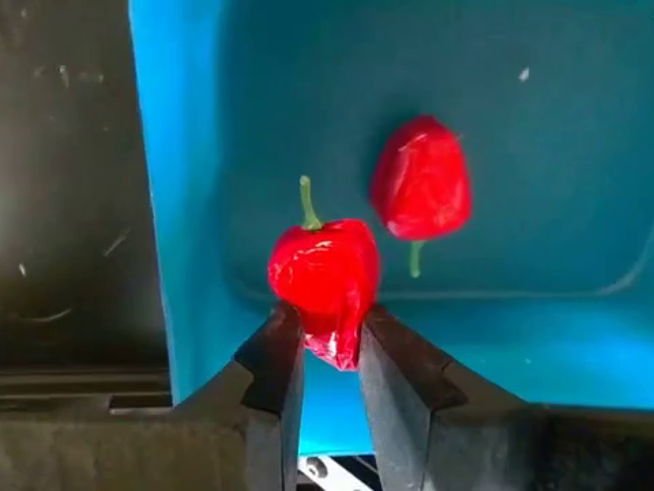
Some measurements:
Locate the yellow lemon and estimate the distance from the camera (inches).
Not in the image.
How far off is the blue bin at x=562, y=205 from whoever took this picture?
About 6.9 inches.
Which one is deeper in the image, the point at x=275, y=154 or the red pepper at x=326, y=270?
The point at x=275, y=154.
